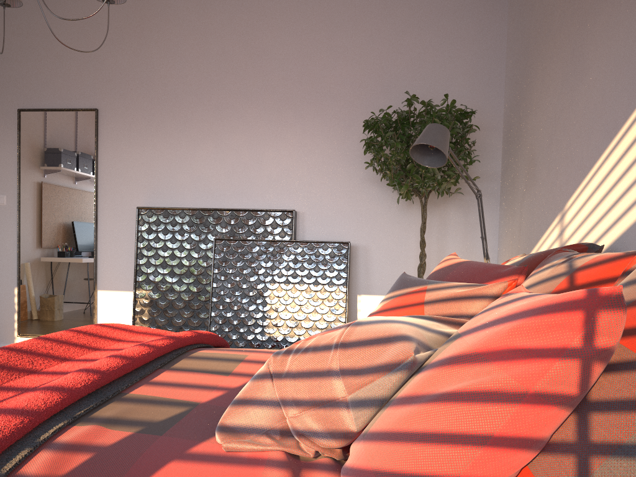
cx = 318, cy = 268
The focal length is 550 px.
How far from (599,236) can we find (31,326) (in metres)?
4.24

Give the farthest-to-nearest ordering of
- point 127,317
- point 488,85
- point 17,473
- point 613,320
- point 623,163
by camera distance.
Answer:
1. point 127,317
2. point 488,85
3. point 623,163
4. point 17,473
5. point 613,320

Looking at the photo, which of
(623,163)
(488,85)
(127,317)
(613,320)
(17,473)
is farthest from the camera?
(127,317)

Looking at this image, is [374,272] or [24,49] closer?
[374,272]

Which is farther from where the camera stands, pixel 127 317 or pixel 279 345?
pixel 127 317

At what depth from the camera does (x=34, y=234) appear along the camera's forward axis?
4479 millimetres

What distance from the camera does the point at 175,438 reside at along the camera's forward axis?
133cm

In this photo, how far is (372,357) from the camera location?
45.7 inches

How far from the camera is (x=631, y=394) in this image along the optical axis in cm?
83

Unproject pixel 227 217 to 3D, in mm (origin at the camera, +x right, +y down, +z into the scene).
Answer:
(-688, -394, 4188)

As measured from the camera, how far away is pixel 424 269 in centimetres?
373

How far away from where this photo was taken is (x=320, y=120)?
13.6 feet

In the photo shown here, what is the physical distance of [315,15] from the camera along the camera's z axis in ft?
13.5

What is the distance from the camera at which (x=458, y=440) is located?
2.85 feet

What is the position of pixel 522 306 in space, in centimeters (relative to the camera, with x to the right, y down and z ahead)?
(34, 6, 91)

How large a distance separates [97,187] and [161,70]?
41.6 inches

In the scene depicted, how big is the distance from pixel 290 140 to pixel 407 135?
969mm

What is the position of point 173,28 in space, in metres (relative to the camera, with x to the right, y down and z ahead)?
(-1.12, -1.86, 4.26)

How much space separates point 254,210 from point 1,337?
242cm

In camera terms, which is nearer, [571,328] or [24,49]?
[571,328]

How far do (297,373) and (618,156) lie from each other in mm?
1402

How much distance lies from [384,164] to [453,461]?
113 inches

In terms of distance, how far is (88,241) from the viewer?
14.5 ft
